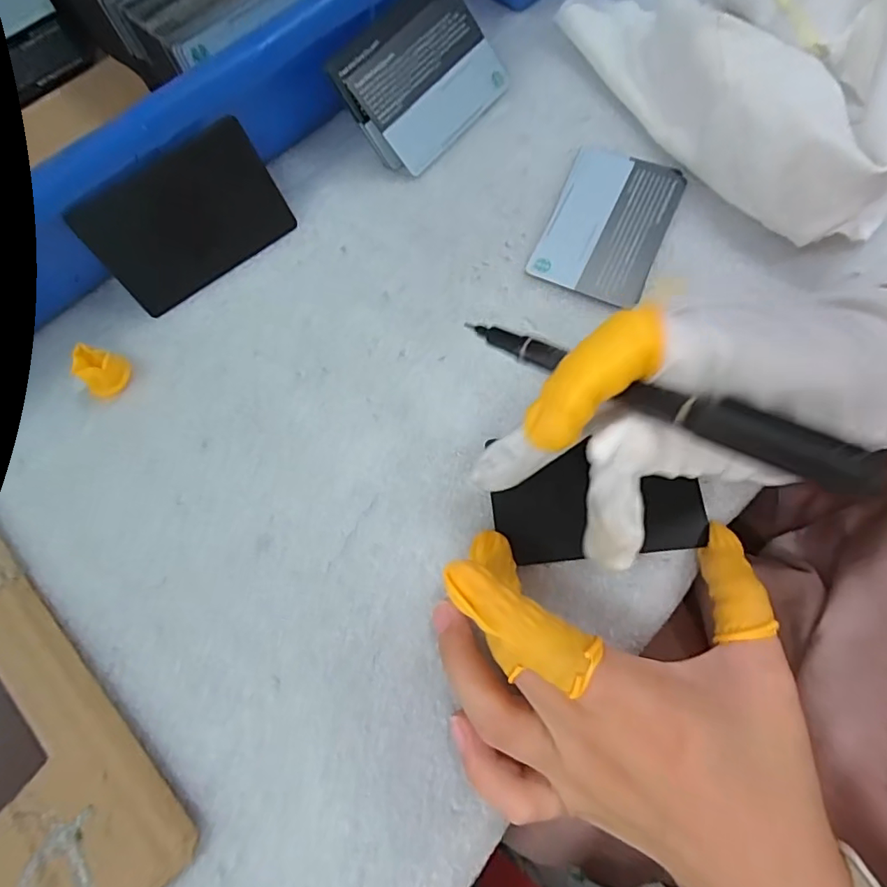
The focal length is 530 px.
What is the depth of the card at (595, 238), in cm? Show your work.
Edges: (634, 157), (578, 294)
Actual size ~ 7.3 cm
Size in the image = sqrt((634 - 578)**2 + (294 - 157)**2) = 148 px
Depth = focal length * actual size / size in the image = 530 * 7.3 / 148 = 26.1 cm
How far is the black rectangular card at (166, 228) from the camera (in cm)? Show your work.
Edges: (106, 268), (265, 165)
Actual size ~ 8.8 cm
Size in the image = sqrt((265 - 106)**2 + (268 - 165)**2) = 189 px
Depth = focal length * actual size / size in the image = 530 * 8.8 / 189 = 24.7 cm
